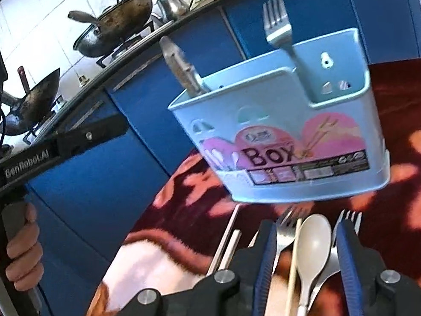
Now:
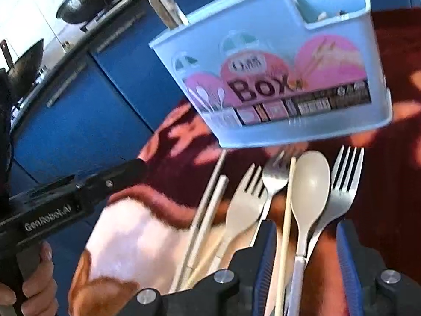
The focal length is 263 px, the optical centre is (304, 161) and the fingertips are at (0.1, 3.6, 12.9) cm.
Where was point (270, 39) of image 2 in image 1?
[279, 115]
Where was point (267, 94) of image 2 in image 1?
[276, 161]
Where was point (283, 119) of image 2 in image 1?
[291, 182]
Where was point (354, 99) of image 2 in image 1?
[354, 166]
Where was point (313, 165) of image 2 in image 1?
[317, 227]
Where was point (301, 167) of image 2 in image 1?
[306, 229]
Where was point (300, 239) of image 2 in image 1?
[303, 291]
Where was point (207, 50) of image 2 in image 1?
[223, 119]
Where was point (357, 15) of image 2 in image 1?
[357, 94]
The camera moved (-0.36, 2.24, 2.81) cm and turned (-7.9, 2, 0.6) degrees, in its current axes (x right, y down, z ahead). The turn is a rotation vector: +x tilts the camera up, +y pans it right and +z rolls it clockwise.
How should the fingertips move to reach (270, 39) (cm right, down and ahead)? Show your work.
Same point in image 1: (279, 115)
Lens distortion: too large to triangulate
Depth ≈ 17.1 cm
Right of the camera ≈ -2.4 cm
Down from the camera ≈ -8.6 cm
Offset = (right, down, depth) - fingertips = (-2.4, -8.6, 17.1) - (0.1, 3.6, 12.9) = (-2.5, -12.2, 4.2) cm
Is that point where the fingertips would close? no
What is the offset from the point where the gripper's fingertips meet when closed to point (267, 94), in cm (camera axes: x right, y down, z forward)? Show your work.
Same point in image 1: (276, 161)
Lens distortion: too large to triangulate
Depth ≈ 21.1 cm
Right of the camera ≈ -3.1 cm
Down from the camera ≈ -5.5 cm
Offset = (right, down, depth) - fingertips = (-3.1, -5.5, 21.1) - (0.1, 3.6, 12.9) = (-3.2, -9.1, 8.2) cm
Is that point where the fingertips would close? no
